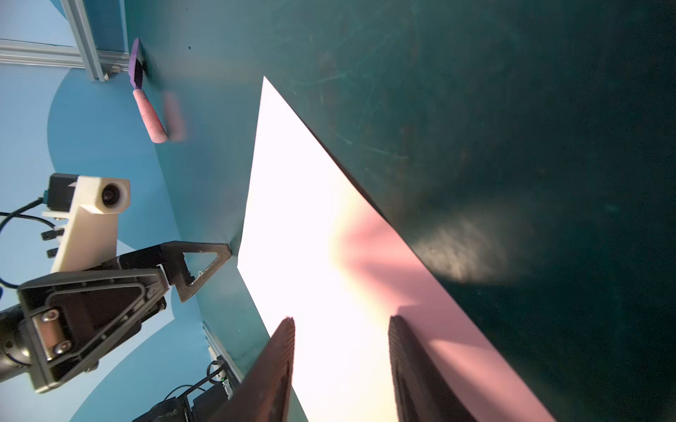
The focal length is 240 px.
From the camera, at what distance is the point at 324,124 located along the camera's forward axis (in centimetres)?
10.2

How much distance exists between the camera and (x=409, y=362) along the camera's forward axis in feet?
0.238

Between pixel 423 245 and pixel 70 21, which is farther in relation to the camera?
pixel 70 21

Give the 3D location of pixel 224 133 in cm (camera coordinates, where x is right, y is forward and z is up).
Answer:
(-9.7, 19.8, 4.9)

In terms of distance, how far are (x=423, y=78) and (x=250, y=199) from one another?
0.499 ft

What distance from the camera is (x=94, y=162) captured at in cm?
60.3

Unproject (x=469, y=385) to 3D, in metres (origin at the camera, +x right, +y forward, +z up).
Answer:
(0.042, 0.076, -0.057)

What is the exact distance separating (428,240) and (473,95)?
0.041m

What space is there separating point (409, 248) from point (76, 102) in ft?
2.958

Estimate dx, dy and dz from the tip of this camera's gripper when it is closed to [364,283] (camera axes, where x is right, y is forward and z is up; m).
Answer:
(0.012, 0.009, 0.015)

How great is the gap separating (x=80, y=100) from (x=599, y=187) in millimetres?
938

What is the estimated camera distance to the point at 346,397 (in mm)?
136

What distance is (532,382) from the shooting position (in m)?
0.063

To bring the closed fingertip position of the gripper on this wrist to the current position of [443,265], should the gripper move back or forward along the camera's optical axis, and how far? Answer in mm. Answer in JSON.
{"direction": "back", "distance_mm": 20}

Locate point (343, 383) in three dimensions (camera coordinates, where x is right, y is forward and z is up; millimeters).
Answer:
(2, 136, -101)

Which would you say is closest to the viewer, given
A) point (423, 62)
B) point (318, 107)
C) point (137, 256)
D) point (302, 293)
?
point (423, 62)

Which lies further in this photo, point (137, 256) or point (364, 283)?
point (137, 256)

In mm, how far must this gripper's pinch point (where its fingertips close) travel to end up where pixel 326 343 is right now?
56

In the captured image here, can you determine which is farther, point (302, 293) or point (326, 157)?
point (302, 293)

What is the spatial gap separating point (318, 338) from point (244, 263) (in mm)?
117

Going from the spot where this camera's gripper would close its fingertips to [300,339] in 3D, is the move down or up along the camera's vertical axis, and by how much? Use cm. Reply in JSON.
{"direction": "down", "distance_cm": 4.5}

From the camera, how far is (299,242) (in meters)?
0.140

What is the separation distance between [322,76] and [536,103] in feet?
0.237

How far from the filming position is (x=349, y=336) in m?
0.121

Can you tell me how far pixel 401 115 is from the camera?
2.92 inches

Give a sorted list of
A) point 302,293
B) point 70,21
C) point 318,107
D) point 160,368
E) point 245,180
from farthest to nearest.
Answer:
1. point 160,368
2. point 70,21
3. point 245,180
4. point 302,293
5. point 318,107

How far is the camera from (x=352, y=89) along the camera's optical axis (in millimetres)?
86
